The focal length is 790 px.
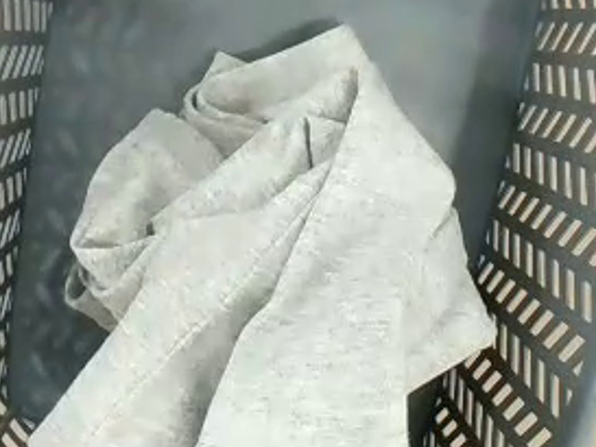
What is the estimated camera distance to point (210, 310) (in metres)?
0.231

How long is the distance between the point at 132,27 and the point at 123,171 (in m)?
0.083

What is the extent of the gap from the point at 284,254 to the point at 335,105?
5.7 cm

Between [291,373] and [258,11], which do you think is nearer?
[291,373]

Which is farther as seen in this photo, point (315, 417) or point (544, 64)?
point (544, 64)

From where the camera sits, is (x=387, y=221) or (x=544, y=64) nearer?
(x=387, y=221)

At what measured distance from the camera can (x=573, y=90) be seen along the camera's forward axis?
286 mm

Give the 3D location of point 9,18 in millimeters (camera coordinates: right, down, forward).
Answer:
(-98, -72, 253)

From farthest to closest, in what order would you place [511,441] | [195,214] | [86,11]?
[86,11] → [511,441] → [195,214]

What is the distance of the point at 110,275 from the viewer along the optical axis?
0.840ft

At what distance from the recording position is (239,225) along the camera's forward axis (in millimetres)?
237

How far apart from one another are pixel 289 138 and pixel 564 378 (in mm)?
123

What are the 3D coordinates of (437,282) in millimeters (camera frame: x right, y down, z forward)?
(45, 19, 253)

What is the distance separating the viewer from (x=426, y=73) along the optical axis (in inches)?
13.06

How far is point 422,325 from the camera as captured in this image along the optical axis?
252 millimetres

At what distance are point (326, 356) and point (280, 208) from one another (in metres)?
0.048

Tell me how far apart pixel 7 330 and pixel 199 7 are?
165 millimetres

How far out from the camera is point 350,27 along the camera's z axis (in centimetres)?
32.4

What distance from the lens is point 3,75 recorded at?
0.261 meters

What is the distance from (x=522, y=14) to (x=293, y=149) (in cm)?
14.6

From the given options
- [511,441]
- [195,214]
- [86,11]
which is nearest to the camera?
[195,214]

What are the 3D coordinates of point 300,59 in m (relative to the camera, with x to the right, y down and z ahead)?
(0.001, -0.062, 0.293)

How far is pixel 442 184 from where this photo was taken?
24.2 cm
